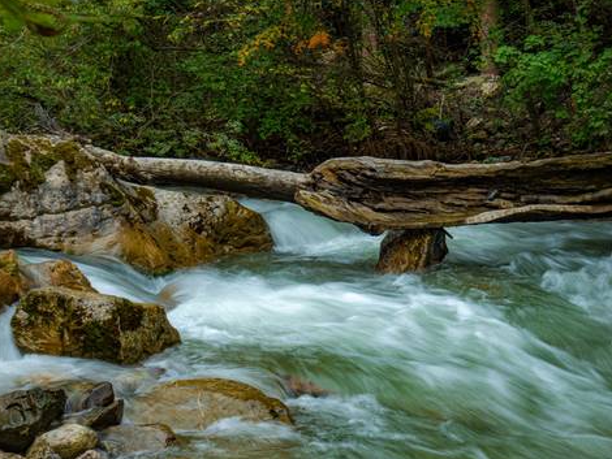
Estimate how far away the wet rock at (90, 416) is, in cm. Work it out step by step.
Opposite edges: (65, 420), (123, 400)
True size ≈ 35.0 cm
Apparent size = sqrt((123 - 65)^2 + (420 - 400)^2) = 61 px
Focal length ≈ 660 px
Distance = focal length * true size / apparent size = 660 * 35.0 / 61 = 378.7 cm
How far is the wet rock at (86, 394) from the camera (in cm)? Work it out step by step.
Opposite edges: (66, 397), (115, 392)
True size ≈ 28.8 cm
Apparent size = sqrt((115 - 66)^2 + (397 - 392)^2) = 49 px
Distance = focal length * true size / apparent size = 660 * 28.8 / 49 = 387.9 cm
